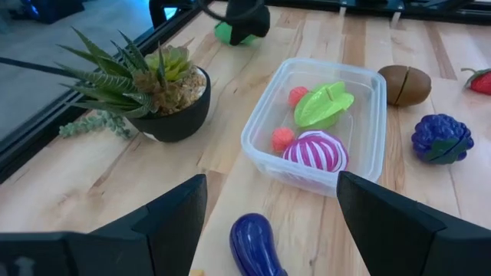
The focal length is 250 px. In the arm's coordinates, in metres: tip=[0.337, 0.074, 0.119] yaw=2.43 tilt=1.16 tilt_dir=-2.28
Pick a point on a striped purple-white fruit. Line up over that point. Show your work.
Striped purple-white fruit: at (316, 150)
Going straight down, the gripper lands at: (263, 266)
Gap right in the image ≈ 0.051 m
Gap up in the image ≈ 0.092 m
Image right, in the arm's axes = (cos(yaw), sin(yaw)) = (cos(2.43), sin(2.43)) = (-0.757, 0.653)
Image up, in the arm's axes = (-sin(yaw), cos(yaw)) = (-0.653, -0.757)
Move = gap right * image right + gap up * image up = 0.051 * (-0.757, 0.653) + 0.092 * (-0.653, -0.757) = (-0.099, -0.036) m
Target = tip + move = (0.337, 0.074) + (-0.099, -0.036) = (0.238, 0.038) m
Length of the move = sqrt((-0.099)^2 + (-0.036)^2) = 0.105 m
Lined up to begin with (within 0.02 m)? 0.105 >= 0.02, so no
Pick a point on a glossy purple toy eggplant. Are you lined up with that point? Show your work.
Glossy purple toy eggplant: at (251, 232)
Going straight down, the gripper lands at: (263, 266)
Gap right in the image ≈ -0.008 m
Gap up in the image ≈ 0.023 m
Image right, in the arm's axes = (cos(yaw), sin(yaw)) = (cos(2.43), sin(2.43)) = (-0.757, 0.653)
Image up, in the arm's axes = (-sin(yaw), cos(yaw)) = (-0.653, -0.757)
Move = gap right * image right + gap up * image up = -0.008 * (-0.757, 0.653) + 0.023 * (-0.653, -0.757) = (-0.009, -0.023) m
Target = tip + move = (0.337, 0.074) + (-0.009, -0.023) = (0.328, 0.051) m
Length of the move = sqrt((-0.009)^2 + (-0.023)^2) = 0.025 m
Lined up (within 0.02 m)? 0.025 >= 0.02, so no
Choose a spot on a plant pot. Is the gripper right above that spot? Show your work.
Plant pot: at (171, 127)
Going straight down, the gripper lands at: (263, 266)
Gap right in the image ≈ -0.091 m
Gap up in the image ≈ 0.133 m
Image right, in the arm's axes = (cos(yaw), sin(yaw)) = (cos(2.43), sin(2.43)) = (-0.757, 0.653)
Image up, in the arm's axes = (-sin(yaw), cos(yaw)) = (-0.653, -0.757)
Move = gap right * image right + gap up * image up = -0.091 * (-0.757, 0.653) + 0.133 * (-0.653, -0.757) = (-0.018, -0.160) m
Target = tip + move = (0.337, 0.074) + (-0.018, -0.160) = (0.319, -0.086) m
Length of the move = sqrt((-0.018)^2 + (-0.160)^2) = 0.161 m
Lined up (within 0.02 m)? 0.161 >= 0.02, so no
